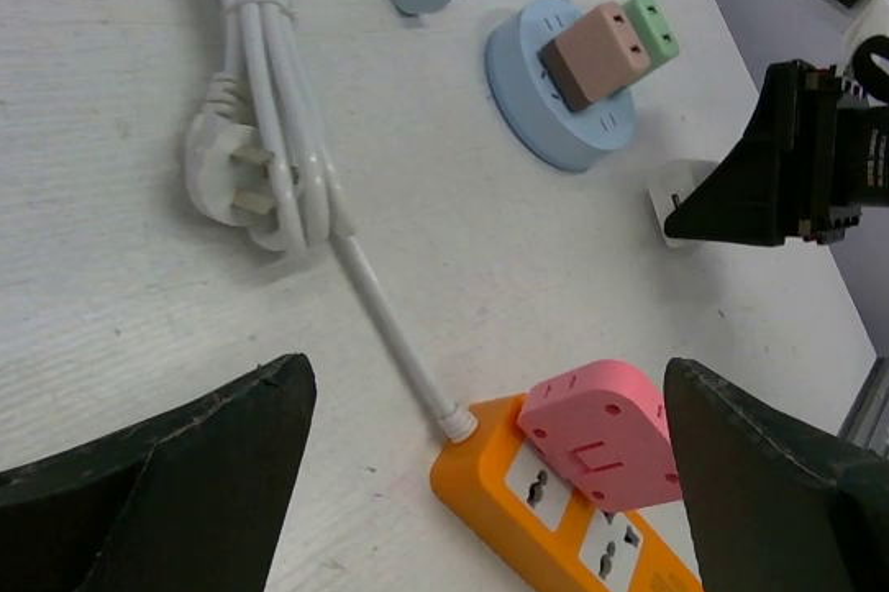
If the gripper shifted slightly right, as seen from its camera, would its distance to the orange power strip become smaller or larger?
A. smaller
B. larger
Answer:
A.
Would the orange power strip be left of centre in a horizontally flipped copy of this image?
A. yes
B. no
Answer:
A.
To bring the camera into contact with one of the round blue socket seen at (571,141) or the pink plug, which needs more travel?
A. the round blue socket
B. the pink plug
Answer:
A.
If your eyes travel down the frame, which of the pink plug or the orange power strip is the final one they meet?
A. the pink plug
B. the orange power strip
Answer:
B.
